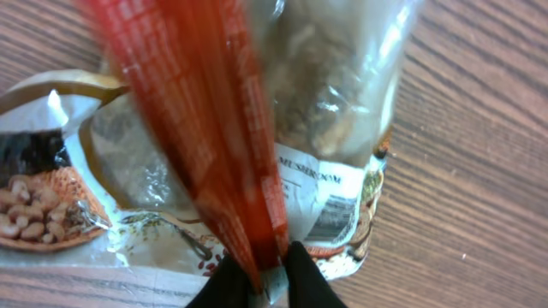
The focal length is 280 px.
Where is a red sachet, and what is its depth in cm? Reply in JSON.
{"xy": [180, 41], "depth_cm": 7.5}
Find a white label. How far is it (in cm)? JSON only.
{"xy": [322, 184], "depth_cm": 8.1}
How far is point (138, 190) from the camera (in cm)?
8.0
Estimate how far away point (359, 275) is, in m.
0.14
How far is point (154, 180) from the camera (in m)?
0.08
